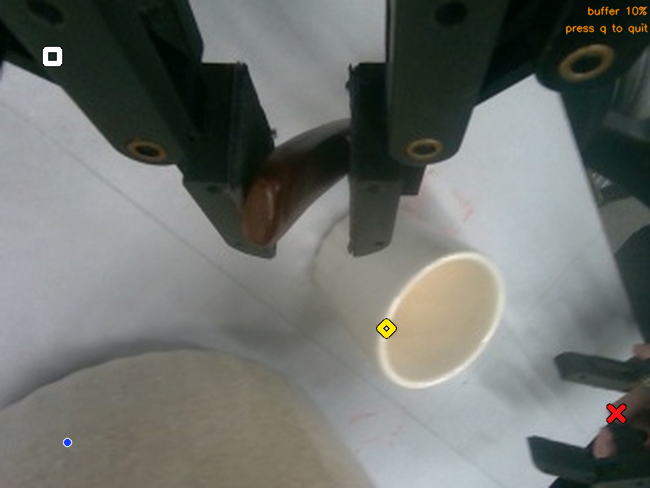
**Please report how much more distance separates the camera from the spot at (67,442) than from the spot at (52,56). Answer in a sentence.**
The spot at (67,442) sits 8.2cm further back.

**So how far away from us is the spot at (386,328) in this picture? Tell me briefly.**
About 16.2cm.

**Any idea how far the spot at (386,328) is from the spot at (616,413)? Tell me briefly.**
Approximately 27.1cm.

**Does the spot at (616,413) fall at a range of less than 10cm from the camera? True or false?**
False.

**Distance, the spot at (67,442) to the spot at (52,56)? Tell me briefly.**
Just about 12.4cm.

